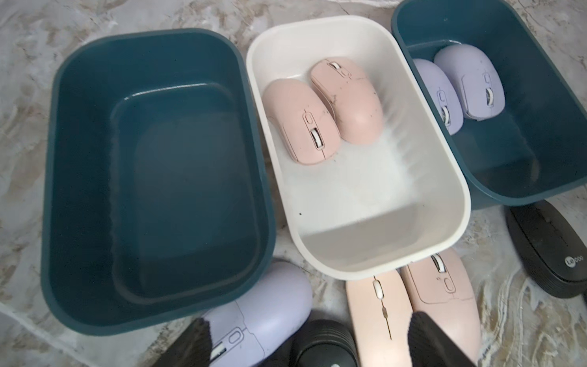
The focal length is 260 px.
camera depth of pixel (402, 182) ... 29cm
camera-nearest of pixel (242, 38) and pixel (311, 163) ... pixel (311, 163)
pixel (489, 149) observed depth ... 31cm
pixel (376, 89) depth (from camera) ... 32cm
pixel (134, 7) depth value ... 35cm
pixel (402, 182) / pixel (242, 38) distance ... 26cm
